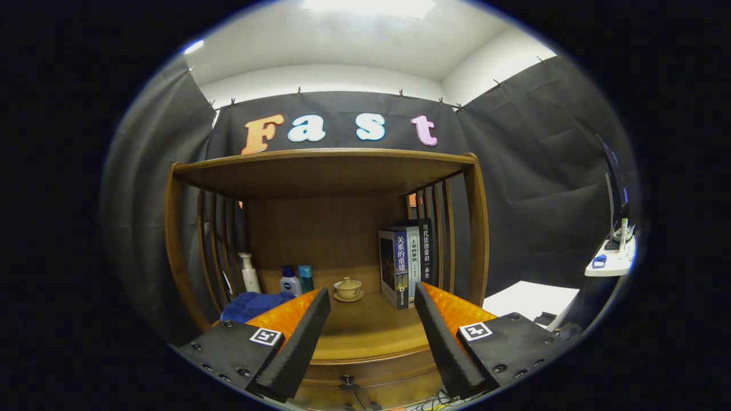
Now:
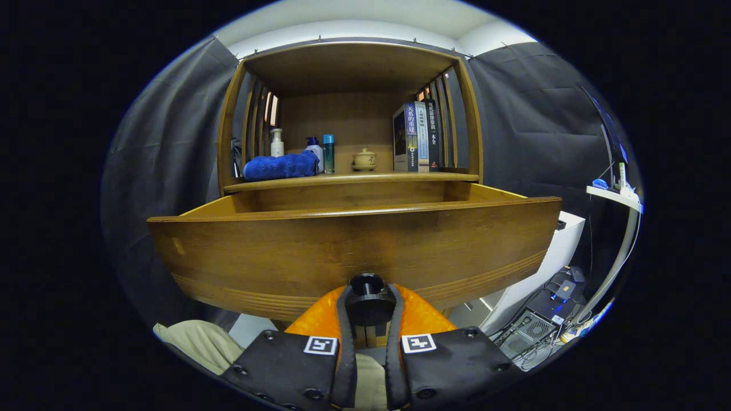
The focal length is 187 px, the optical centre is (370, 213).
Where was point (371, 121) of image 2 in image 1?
[353, 236]
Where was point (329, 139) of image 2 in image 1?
[306, 272]
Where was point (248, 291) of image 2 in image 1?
out of view
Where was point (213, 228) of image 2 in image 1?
moved
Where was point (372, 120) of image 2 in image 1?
[354, 235]
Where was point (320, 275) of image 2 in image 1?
out of view
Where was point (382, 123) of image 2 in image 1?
[367, 237]
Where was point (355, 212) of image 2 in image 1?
moved
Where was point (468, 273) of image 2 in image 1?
out of view
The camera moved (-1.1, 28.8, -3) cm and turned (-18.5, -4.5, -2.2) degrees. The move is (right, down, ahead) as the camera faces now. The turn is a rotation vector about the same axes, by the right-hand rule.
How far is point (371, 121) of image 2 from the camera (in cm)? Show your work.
Match in image 1: (353, 236)
Lens distortion: too large to triangulate
Depth ≈ 62.5 cm
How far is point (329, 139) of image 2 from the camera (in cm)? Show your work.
Match in image 1: (306, 272)
Lens distortion: too large to triangulate
Depth ≈ 54.8 cm
